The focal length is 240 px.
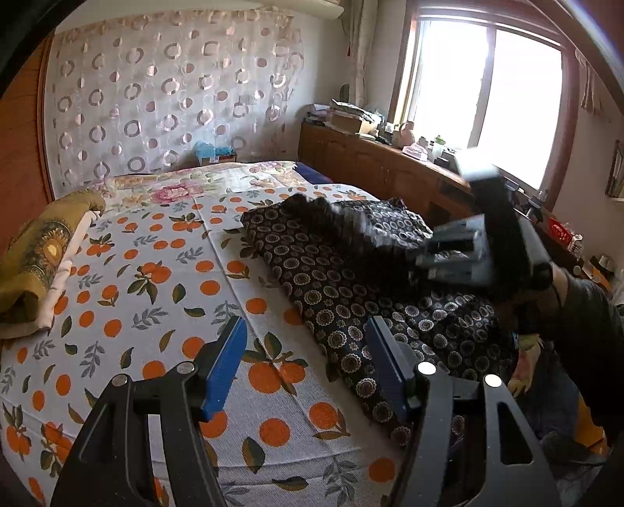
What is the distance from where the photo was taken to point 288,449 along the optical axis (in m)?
0.12

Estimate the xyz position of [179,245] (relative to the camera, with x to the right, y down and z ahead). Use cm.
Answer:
(-15.7, -2.3, 27.4)

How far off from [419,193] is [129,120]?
2.20 meters

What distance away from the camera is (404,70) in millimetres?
1416

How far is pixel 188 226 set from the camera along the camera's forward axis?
312 millimetres

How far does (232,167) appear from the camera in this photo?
4.231 ft

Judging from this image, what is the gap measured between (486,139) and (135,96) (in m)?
2.64

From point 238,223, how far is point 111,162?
1.96m

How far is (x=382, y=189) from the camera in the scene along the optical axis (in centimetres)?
158.4

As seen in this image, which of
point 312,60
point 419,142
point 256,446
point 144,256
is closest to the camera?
point 256,446

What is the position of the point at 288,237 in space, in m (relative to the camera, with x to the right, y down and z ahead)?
(-0.020, -0.031, 0.280)

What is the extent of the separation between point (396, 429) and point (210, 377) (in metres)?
0.14

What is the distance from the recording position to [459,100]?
1264 mm

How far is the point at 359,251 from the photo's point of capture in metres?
0.24

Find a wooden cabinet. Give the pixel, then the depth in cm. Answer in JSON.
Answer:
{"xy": [389, 171], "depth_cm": 148.8}

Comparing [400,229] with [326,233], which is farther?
[400,229]

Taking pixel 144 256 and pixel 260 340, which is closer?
pixel 260 340

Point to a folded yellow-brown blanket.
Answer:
(35, 253)

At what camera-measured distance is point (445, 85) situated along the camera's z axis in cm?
129.6
